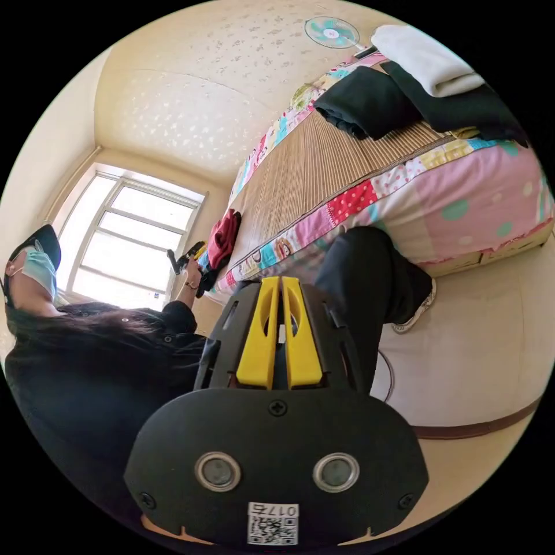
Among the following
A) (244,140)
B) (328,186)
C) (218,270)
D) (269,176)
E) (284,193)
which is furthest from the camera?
(244,140)

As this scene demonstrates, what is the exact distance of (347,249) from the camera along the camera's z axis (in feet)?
1.00

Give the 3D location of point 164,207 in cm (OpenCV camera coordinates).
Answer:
(-173.9, -113.9, 198.8)

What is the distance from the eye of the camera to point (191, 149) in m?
1.62

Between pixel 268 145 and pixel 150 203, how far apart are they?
2024 millimetres

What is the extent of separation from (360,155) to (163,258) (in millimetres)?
2331

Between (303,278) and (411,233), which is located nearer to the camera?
(411,233)

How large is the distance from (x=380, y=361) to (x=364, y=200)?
30.19 inches

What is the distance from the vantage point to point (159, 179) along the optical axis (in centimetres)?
175.5

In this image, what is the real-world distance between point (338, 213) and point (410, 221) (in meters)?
0.17

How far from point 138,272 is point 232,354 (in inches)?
94.07

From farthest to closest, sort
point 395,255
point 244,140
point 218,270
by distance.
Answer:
point 244,140 > point 218,270 > point 395,255

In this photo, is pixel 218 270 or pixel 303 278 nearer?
pixel 303 278

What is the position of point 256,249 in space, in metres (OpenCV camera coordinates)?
(-0.080, -0.130, 0.640)

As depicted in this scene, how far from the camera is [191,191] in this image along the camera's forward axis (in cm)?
202.0

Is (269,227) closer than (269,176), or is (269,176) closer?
(269,227)

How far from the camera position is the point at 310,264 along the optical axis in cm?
53.2

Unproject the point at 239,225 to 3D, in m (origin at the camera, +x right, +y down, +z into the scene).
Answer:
(-0.252, -0.372, 1.024)

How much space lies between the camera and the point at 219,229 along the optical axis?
1.00 metres

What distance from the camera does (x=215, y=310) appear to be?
197.7 cm

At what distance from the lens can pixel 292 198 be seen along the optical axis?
53.1 cm

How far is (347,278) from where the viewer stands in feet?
0.88

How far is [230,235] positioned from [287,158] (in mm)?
583
